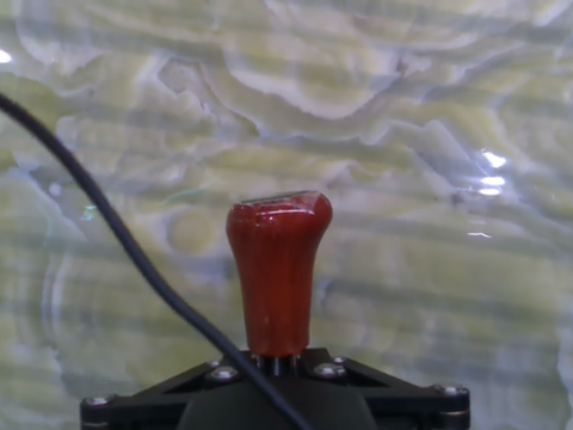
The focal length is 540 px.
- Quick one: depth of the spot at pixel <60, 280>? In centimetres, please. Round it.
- 31 cm from the camera.
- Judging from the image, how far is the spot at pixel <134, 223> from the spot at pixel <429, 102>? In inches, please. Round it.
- Roughly 7 in in a straight line.
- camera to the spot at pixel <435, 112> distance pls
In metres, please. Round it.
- 0.30 m from the camera.
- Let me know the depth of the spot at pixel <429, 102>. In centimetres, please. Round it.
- Approximately 30 cm.
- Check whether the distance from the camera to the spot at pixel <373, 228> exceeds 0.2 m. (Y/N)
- Y
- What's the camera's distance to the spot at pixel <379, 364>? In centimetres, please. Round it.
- Maybe 32 cm.
